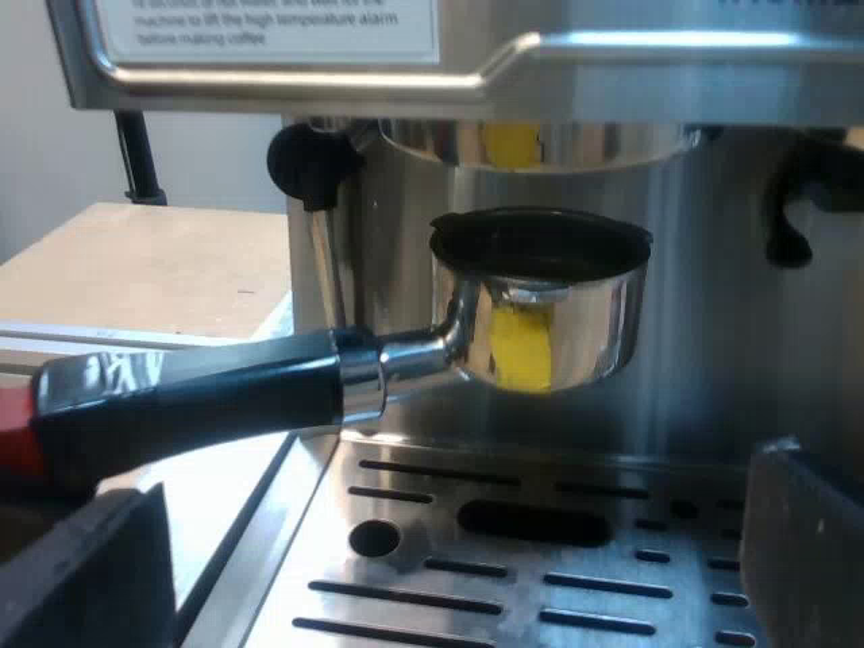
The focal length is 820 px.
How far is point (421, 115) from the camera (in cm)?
16.7
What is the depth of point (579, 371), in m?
0.228
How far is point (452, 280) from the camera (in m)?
0.227
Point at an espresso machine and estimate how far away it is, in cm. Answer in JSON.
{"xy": [664, 498], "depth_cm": 31.1}
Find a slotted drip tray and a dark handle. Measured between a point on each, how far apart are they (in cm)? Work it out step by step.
Slotted drip tray: pixel (424, 547), depth ≈ 29.5 cm
Dark handle: pixel (115, 412), depth ≈ 19.8 cm
Difference across the image ≈ 9.1 cm
Depth difference = 29.5 − 19.8 = 9.7 cm
Total distance = √(difference across the image² + depth difference²) = √(9.1² + 9.7²) = 13.3 cm
